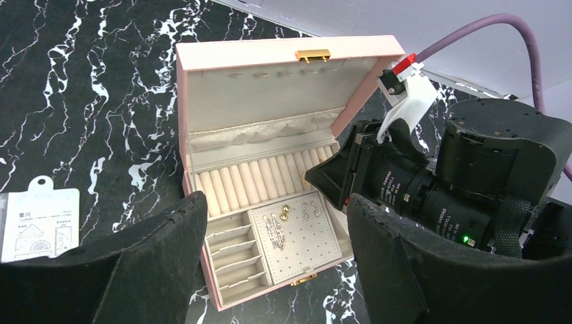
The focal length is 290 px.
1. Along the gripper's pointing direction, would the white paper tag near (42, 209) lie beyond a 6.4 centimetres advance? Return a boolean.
True
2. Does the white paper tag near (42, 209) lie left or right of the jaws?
left
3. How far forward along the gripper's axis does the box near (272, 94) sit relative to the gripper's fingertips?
About 0.179 metres, forward only.
